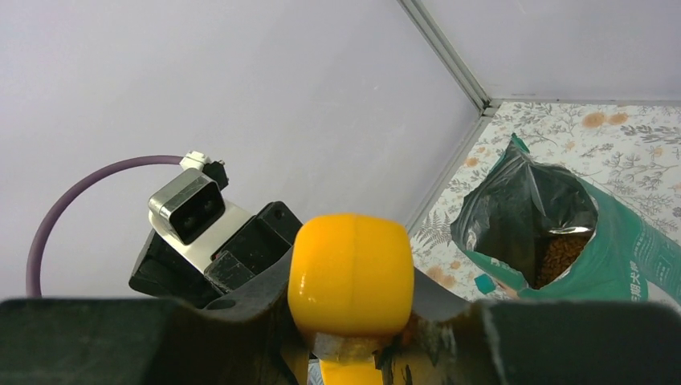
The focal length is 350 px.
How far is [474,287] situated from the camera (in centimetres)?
67.9

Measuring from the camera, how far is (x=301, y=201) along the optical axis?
0.798 meters

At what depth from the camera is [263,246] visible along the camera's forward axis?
10.11 inches

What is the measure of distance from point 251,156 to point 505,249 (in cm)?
51.9

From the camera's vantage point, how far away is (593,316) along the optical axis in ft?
0.106

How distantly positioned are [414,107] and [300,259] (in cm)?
85.7

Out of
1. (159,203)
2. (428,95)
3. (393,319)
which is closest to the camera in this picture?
(393,319)

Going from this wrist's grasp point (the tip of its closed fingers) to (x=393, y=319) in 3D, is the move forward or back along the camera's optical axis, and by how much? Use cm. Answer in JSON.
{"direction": "back", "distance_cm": 7.9}

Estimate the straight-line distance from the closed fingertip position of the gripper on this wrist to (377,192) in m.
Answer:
0.750

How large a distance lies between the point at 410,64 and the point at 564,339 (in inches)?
34.93

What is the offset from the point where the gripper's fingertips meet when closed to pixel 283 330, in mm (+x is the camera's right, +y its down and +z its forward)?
(-11, 9, -80)

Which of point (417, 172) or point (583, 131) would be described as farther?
point (417, 172)

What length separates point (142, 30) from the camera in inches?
22.64

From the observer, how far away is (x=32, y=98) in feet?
1.747

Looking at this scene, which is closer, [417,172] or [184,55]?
[184,55]

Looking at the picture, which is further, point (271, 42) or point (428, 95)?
point (428, 95)

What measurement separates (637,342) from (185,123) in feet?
2.319

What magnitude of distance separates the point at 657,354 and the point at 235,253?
9.44 inches

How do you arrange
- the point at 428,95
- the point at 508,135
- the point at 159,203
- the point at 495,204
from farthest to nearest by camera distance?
the point at 428,95
the point at 508,135
the point at 495,204
the point at 159,203

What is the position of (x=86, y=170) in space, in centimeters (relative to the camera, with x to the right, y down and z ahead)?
(-44.0, -4.5, 58.8)

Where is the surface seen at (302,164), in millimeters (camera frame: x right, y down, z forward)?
(-92, -72, 774)

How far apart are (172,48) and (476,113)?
77.1 cm

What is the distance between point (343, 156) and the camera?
81.9cm

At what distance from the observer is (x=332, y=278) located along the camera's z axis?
0.073 metres

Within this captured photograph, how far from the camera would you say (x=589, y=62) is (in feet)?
2.132

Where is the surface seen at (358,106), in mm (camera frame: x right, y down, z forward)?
(34, -208, 803)

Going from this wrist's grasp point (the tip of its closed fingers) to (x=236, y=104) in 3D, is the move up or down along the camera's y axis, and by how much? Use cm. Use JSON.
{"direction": "up", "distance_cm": 19.8}
